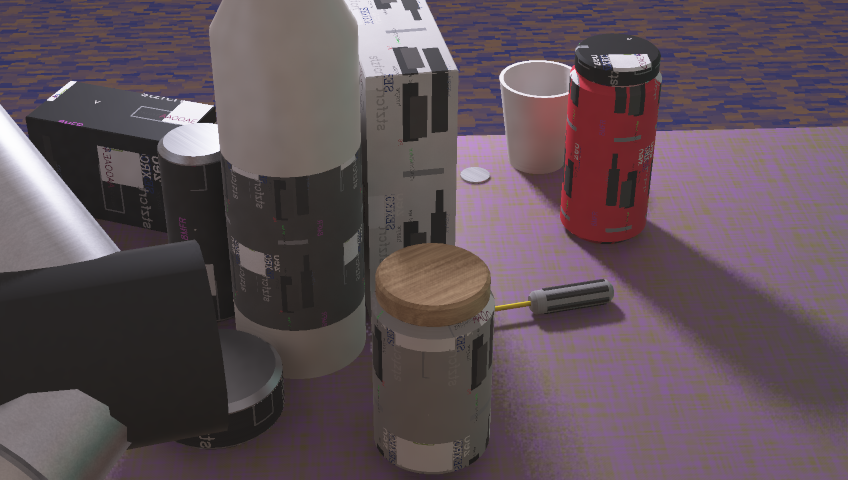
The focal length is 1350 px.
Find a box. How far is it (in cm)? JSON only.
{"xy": [405, 130], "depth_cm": 86.1}
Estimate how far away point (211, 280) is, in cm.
91.7
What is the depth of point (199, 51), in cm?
308.4
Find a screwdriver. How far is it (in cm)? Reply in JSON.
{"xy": [566, 297], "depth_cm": 94.4}
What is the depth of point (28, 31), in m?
3.171
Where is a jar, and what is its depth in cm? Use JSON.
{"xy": [610, 137], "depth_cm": 96.9}
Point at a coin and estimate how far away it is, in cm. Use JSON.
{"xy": [475, 175], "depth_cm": 110.7}
